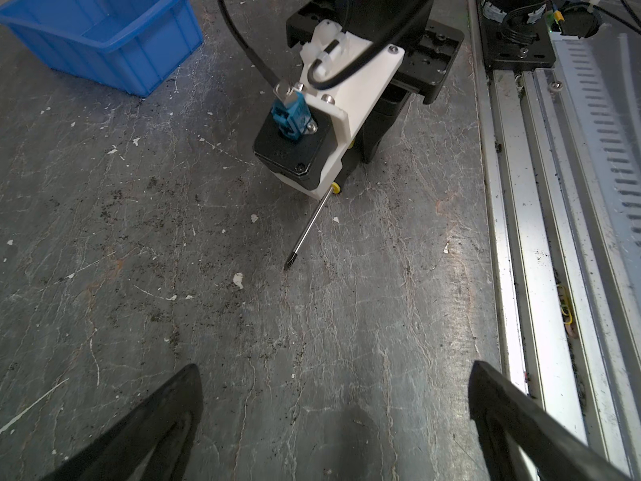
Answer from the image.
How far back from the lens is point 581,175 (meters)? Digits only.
0.220
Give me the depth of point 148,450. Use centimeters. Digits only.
7.4
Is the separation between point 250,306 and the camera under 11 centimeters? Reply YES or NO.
NO
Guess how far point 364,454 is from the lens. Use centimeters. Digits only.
16.2
